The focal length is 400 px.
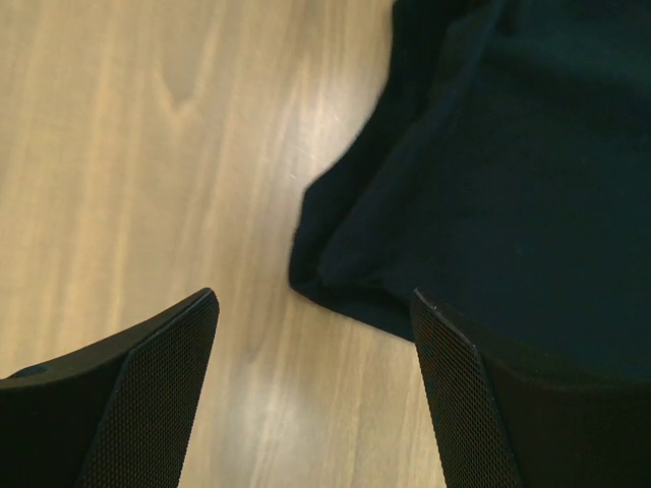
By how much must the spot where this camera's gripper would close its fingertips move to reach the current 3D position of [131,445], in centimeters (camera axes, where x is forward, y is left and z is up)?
(-6.3, 3.7, -2.7)

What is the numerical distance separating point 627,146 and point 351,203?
6.95 inches

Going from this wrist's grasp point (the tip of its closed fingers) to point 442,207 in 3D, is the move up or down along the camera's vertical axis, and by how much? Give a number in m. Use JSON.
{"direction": "up", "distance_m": 0.041}

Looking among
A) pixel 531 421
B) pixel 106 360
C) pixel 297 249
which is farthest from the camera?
pixel 297 249

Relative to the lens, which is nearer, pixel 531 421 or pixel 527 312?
pixel 531 421

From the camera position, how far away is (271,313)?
235 mm

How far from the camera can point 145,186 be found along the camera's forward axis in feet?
0.773

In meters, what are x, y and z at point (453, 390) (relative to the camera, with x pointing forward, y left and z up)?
(0.101, -0.032, -0.036)

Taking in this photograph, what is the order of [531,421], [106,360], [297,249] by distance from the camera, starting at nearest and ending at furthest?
[531,421] < [106,360] < [297,249]

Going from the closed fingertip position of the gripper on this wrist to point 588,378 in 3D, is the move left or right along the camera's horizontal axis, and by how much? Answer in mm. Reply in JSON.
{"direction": "right", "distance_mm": 50}

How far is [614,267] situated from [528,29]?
15.4 cm

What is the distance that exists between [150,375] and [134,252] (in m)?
0.159

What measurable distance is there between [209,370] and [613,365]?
9.62 inches

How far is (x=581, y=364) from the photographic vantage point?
9.43 inches

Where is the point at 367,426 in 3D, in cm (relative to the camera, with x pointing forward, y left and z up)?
(23.5, -2.3, -10.5)

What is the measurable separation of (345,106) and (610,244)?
184 mm

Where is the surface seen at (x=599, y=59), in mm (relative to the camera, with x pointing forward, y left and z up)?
(237, -163, 115)

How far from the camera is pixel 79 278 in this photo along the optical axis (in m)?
0.231

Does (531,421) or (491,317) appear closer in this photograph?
(531,421)

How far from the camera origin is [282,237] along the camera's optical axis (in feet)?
0.779

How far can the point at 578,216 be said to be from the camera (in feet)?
0.796

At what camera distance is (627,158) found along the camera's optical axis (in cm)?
24.5

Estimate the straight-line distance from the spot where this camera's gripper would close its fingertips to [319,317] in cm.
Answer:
9.0

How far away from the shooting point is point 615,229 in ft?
0.798

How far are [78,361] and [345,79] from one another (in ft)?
0.705

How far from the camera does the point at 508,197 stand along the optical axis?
0.241m

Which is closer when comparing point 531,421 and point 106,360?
point 531,421
